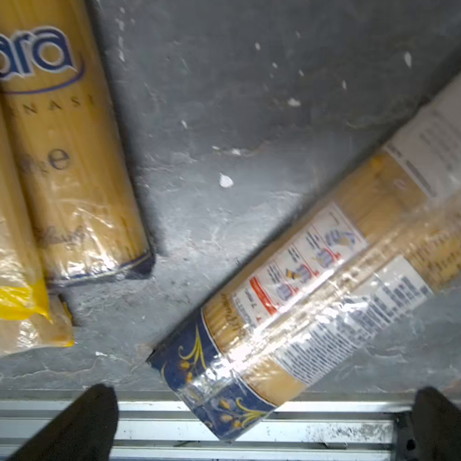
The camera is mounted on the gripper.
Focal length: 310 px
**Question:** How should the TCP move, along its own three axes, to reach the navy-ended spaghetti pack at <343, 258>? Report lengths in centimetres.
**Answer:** Travel 4 cm right, 0 cm up and 7 cm forward.

